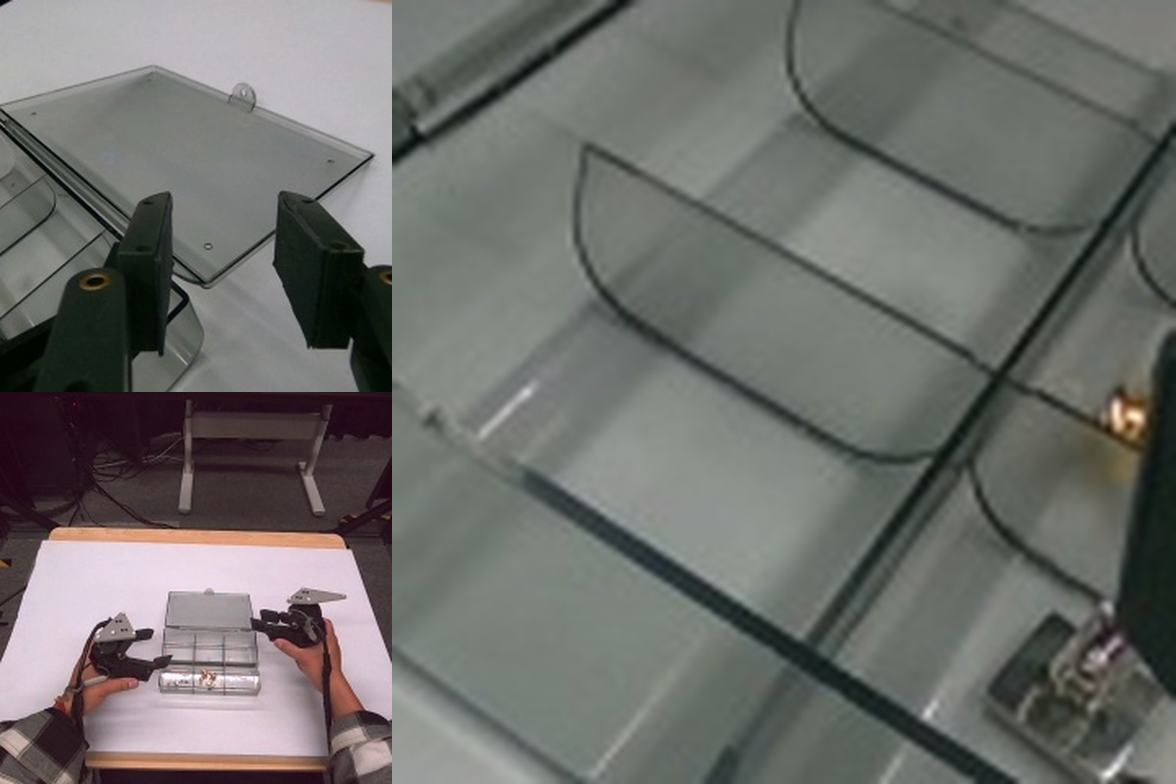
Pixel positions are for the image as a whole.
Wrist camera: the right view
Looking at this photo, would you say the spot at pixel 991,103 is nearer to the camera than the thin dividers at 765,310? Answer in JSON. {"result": false}
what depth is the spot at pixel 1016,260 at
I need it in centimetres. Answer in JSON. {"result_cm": 21.4}
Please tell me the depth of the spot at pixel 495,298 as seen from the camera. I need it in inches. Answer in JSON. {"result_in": 6.9}
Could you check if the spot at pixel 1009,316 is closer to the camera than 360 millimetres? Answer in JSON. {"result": true}
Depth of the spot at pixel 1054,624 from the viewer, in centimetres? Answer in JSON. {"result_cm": 16.7}
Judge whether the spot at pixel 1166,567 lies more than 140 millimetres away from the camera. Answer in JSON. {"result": false}
